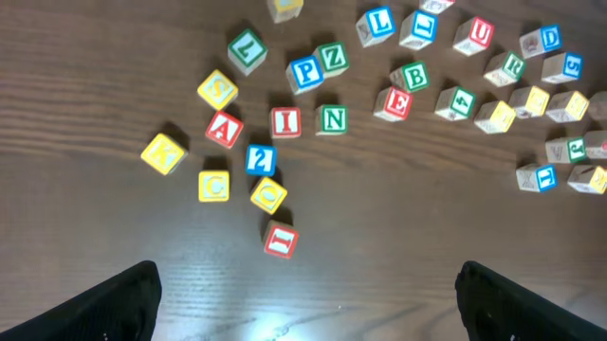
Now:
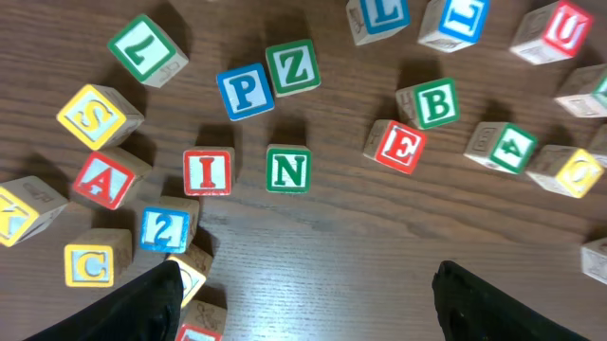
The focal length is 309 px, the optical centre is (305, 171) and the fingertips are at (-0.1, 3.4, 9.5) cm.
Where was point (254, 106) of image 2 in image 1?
[312, 80]
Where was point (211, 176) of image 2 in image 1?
[289, 124]
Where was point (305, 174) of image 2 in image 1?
[344, 121]
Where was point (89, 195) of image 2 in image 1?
[215, 138]
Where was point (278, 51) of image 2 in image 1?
[324, 48]
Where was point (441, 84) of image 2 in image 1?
[417, 64]
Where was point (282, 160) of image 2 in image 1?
[330, 112]
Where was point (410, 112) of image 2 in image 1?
[400, 83]
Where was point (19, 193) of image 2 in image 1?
[170, 140]
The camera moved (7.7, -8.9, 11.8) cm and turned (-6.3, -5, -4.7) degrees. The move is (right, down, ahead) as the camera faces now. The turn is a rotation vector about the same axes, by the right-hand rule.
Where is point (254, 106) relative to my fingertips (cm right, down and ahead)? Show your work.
In image 1: (312, 80)
Lens distortion: small
Without the rotation = (312, 80) rotated by (6.3, 5, 4.7) degrees = (349, 43)
Disparity in x = 349 - 254 = 95 px
Pixels from centre = 349 - 305 = 44 px
Depth = (focal length * move right - pixels from centre * move ahead) / disparity = (309 * 7.7 - 44 * 11.8) / 95 = (2379.3 - 519.2) / 95 = 1860.1 / 95 = 19.6 cm
Right of the camera = (x - centre x) * depth / focal length = (254 - 305) * 19.6 / 309 = -3.2 cm
Down from the camera = (y - centre y) * depth / focal length = (106 - 171) * 19.6 / 309 = -4.1 cm
From the fingertips = (right, down, depth) - fingertips = (-3.2, -4.1, 19.6) - (-0.1, 3.4, 9.5) = (-3.1, -7.5, 10.1) cm
Would the fingertips close on that exact spot? no
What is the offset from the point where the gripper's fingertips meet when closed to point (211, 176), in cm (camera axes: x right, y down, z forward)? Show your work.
In image 1: (289, 124)
Lens distortion: small
Without the rotation = (289, 124) rotated by (6.3, 5, 4.7) degrees = (321, 88)
Disparity in x = 321 - 211 = 110 px
Pixels from centre = 321 - 305 = 16 px
Depth = (focal length * move right - pixels from centre * move ahead) / disparity = (309 * 7.7 - 16 * 11.8) / 110 = (2379.3 - 188.8) / 110 = 2190.5 / 110 = 19.9 cm
Right of the camera = (x - centre x) * depth / focal length = (211 - 305) * 19.9 / 309 = -6.1 cm
Down from the camera = (y - centre y) * depth / focal length = (176 - 171) * 19.9 / 309 = 0.3 cm
From the fingertips = (right, down, depth) - fingertips = (-6.1, 0.3, 19.9) - (-0.1, 3.4, 9.5) = (-6.0, -3.1, 10.4) cm
Would the fingertips close on that exact spot? no
